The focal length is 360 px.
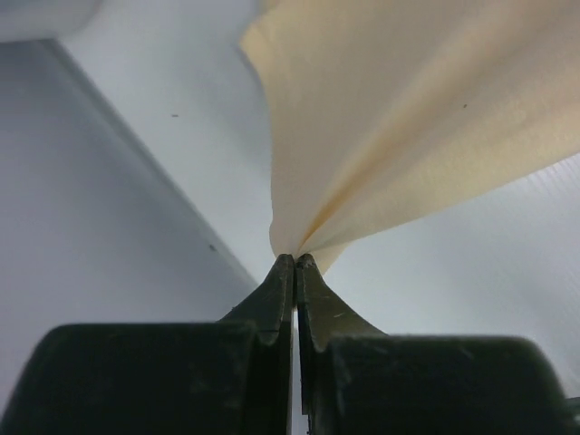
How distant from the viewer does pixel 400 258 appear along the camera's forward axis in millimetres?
274

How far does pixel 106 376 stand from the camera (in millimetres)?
31

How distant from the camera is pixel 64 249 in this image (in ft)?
0.920

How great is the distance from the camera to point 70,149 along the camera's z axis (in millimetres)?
322

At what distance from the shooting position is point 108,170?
13.32 inches

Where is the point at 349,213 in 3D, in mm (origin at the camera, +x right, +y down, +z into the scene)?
(39, -3, 256)

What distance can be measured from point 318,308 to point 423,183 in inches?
6.82

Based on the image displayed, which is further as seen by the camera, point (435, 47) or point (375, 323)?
point (375, 323)

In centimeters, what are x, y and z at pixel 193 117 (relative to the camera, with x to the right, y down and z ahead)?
(-8.1, -8.1, 28.3)

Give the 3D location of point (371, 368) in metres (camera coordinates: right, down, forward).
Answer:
(0.007, 0.013, 0.032)

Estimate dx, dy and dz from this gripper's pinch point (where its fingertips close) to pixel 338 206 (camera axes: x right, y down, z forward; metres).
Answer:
(0.030, -0.028, 0.104)

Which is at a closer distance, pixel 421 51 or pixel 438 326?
pixel 421 51

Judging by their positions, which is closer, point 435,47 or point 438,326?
point 435,47

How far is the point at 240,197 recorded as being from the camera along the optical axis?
300 millimetres

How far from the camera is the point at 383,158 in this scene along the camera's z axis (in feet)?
0.765

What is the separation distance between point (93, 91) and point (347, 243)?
0.871 feet

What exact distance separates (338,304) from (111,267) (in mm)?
270

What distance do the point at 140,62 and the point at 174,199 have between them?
12.4 cm

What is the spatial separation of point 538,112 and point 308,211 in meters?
0.152

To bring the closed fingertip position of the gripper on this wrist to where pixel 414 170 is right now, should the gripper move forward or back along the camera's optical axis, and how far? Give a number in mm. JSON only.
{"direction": "forward", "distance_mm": 82}

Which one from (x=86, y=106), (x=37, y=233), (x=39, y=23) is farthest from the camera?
(x=86, y=106)

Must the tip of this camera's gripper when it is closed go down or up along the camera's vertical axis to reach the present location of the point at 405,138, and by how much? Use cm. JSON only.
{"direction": "up", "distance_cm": 7.0}

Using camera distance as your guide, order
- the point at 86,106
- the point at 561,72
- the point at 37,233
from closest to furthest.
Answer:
the point at 561,72, the point at 37,233, the point at 86,106

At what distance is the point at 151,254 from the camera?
0.336 metres

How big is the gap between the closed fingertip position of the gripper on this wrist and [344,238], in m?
0.126

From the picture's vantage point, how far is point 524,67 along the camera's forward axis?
0.191 meters
